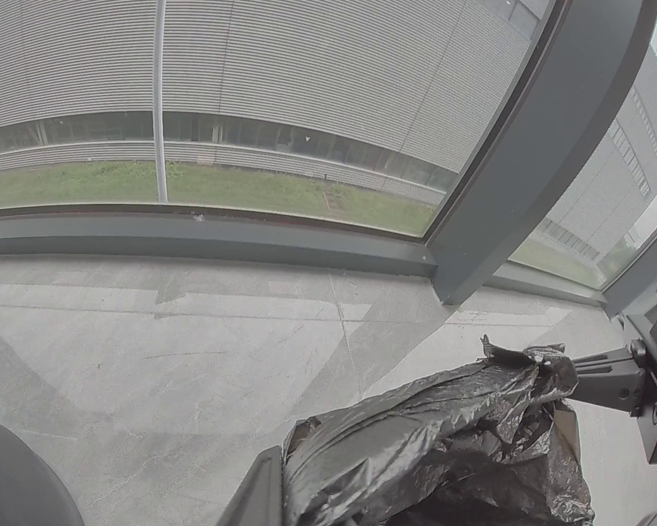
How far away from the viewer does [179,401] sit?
27.6 centimetres

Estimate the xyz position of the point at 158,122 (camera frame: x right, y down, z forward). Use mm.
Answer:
(-256, -237, 360)

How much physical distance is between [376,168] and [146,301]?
1.562ft

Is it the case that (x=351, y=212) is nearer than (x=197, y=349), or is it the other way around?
(x=197, y=349)

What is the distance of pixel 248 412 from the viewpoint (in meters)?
0.299

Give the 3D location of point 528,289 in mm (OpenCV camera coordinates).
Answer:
(670, 61, 810)

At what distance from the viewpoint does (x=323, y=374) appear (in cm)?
37.9

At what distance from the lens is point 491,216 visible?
50.1 centimetres

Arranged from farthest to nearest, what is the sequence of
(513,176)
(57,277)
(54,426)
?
1. (513,176)
2. (57,277)
3. (54,426)

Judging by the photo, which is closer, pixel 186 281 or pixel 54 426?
pixel 54 426

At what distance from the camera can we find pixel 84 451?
7.12 inches

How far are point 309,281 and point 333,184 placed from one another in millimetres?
193

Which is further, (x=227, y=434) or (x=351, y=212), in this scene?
(x=351, y=212)

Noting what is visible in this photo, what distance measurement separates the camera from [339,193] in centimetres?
54.4

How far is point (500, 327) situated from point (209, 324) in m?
0.678

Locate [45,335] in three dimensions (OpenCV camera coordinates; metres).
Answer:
(-0.414, 0.089, 0.252)

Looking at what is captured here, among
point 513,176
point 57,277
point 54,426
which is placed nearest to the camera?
point 54,426

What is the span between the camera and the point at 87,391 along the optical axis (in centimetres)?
23.1

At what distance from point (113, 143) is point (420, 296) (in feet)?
2.191

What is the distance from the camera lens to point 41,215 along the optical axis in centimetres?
34.9

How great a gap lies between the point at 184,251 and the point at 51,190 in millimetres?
308

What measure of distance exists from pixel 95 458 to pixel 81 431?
0.040m

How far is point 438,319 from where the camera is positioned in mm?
564
